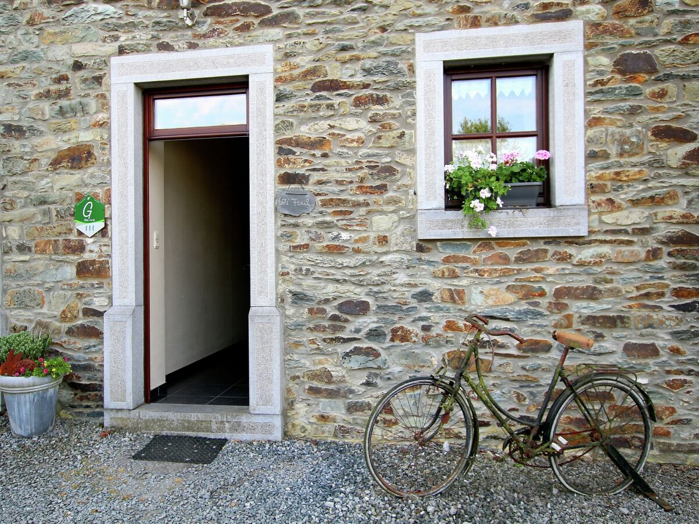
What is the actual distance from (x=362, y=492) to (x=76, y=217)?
331cm

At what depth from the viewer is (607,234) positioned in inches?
137

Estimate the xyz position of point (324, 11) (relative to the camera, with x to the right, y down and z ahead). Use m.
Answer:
(-0.21, -2.04, 3.79)

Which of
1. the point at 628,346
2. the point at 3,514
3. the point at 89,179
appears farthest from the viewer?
the point at 89,179

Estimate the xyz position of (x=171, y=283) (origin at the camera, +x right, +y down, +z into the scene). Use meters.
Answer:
(-1.98, 0.24, 5.17)

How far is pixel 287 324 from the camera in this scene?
382 centimetres

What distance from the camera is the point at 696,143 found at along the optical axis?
3.43 metres

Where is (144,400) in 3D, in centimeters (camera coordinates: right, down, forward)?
(-185, 126, 421)

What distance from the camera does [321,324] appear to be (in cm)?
378

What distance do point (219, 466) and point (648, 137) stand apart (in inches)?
157

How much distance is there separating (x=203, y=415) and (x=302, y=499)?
4.40 feet

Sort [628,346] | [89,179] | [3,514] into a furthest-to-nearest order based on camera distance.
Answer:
[89,179], [628,346], [3,514]

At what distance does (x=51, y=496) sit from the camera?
3.01 m

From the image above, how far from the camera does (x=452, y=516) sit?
272 centimetres

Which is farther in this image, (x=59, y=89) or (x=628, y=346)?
(x=59, y=89)

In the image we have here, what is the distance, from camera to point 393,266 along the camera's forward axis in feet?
12.1

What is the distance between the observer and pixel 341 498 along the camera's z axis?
9.55 feet

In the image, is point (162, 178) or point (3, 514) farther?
point (162, 178)

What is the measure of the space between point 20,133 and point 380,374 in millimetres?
3849

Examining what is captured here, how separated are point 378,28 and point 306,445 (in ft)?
11.1

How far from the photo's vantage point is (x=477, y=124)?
3.79 m

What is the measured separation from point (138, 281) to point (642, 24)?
4559 mm
